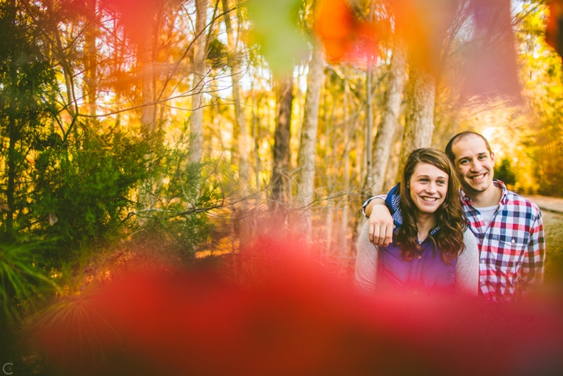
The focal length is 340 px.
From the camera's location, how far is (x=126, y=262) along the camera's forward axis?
2.06 meters

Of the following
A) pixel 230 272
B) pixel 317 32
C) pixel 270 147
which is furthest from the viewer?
pixel 270 147

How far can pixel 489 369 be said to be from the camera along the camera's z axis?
1.50 metres

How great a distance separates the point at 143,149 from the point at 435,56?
2217 mm

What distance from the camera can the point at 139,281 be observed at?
6.56 ft

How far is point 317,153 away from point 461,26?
21.0 feet

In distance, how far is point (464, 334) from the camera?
1.56 m

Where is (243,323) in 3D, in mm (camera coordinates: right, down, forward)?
(-210, 745, 1854)

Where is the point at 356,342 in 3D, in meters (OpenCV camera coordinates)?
(0.37, 0.76, 1.65)

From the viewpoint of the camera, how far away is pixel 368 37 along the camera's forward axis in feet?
12.4

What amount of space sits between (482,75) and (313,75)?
9.62 ft

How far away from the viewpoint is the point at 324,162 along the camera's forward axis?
255 inches

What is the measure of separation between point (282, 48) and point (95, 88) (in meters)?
1.66

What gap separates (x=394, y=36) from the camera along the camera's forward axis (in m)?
3.38

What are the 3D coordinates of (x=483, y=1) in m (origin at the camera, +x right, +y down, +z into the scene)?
(1.35, -1.24, 2.24)

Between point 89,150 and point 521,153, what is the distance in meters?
3.13

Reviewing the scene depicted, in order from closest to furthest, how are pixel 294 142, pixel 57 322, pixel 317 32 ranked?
pixel 57 322
pixel 317 32
pixel 294 142

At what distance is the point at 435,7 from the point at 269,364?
2541 millimetres

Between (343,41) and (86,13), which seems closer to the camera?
(86,13)

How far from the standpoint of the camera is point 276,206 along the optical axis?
10.1 ft

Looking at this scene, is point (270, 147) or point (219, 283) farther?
point (270, 147)

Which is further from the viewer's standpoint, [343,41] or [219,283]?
[343,41]

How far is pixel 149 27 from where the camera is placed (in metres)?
2.29
